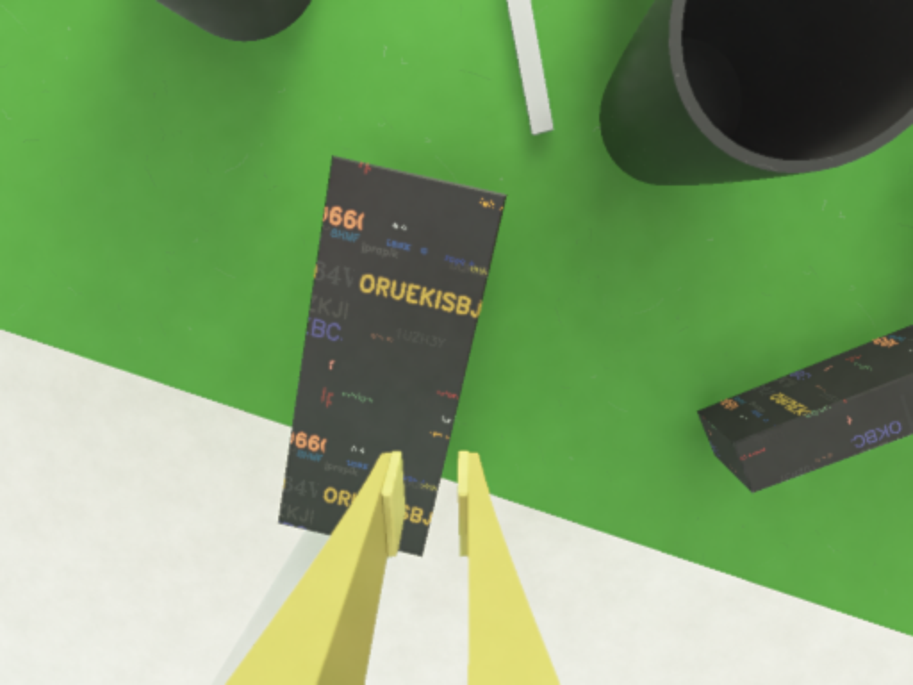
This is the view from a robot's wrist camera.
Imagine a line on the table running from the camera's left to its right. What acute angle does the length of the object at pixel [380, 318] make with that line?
78°

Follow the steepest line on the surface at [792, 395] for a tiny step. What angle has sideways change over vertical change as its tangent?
0°

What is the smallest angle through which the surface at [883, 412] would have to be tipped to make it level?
0°

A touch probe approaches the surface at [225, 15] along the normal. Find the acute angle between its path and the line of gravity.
88°

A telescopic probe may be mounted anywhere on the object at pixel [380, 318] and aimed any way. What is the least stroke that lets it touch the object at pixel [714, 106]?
50 mm

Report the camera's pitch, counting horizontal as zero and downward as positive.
76°

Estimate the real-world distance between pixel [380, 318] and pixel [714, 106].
176 mm

